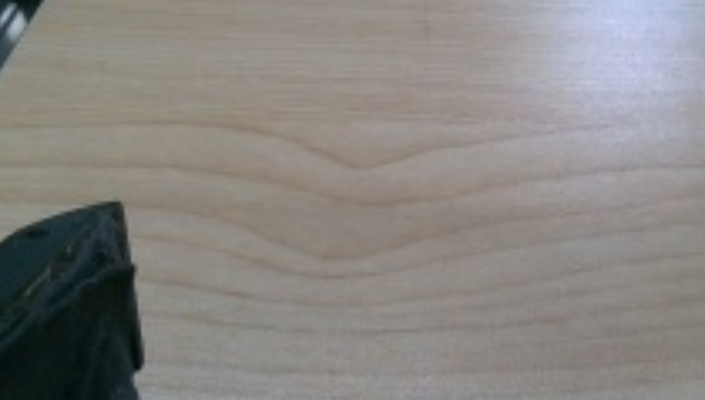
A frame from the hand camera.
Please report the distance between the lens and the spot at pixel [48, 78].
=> ~18.8 cm
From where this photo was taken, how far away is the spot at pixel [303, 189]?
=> ~15.8 cm
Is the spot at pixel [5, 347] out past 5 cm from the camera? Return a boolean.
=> true
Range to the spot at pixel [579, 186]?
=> ~15.5 cm
